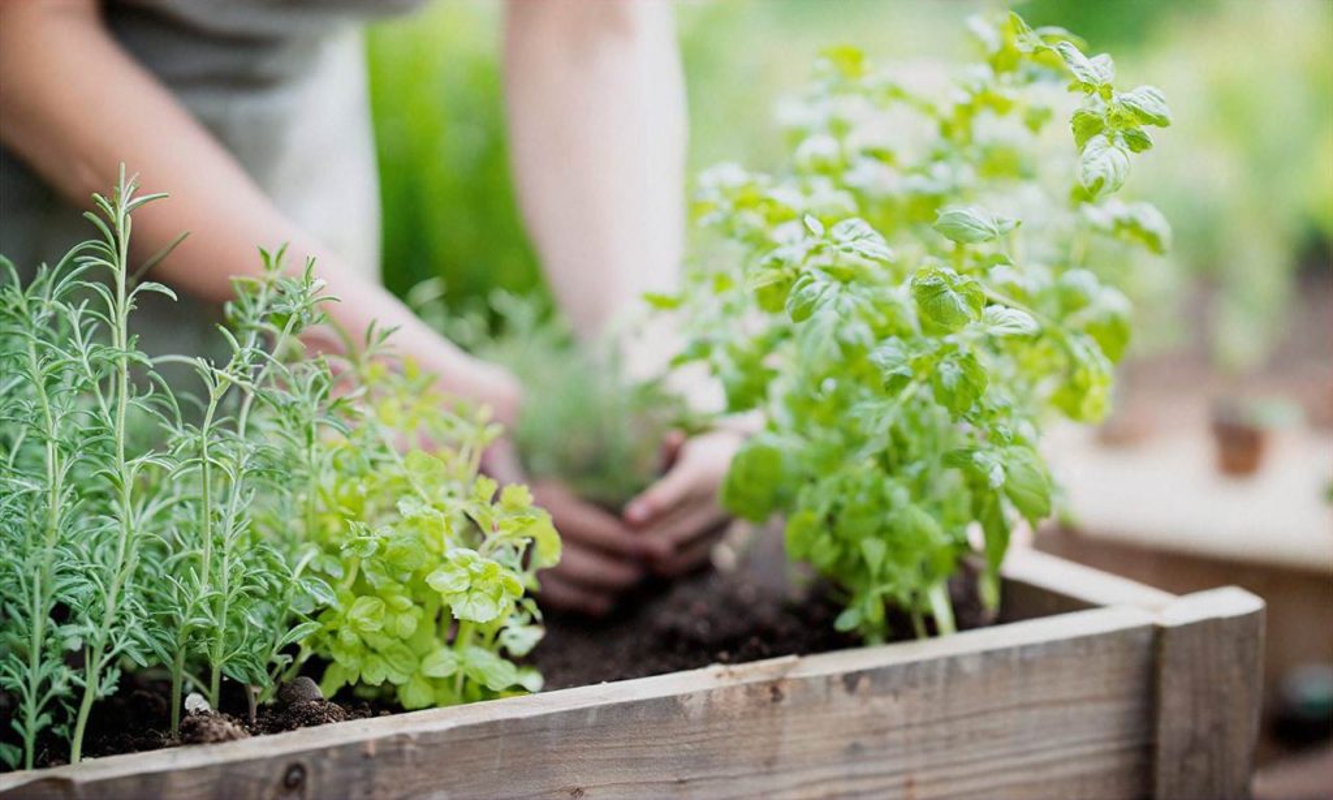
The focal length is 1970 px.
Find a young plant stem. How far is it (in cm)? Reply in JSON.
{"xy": [117, 474], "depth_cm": 107.5}
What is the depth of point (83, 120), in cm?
129.9
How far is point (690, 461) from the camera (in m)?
1.51
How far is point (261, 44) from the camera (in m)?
1.56
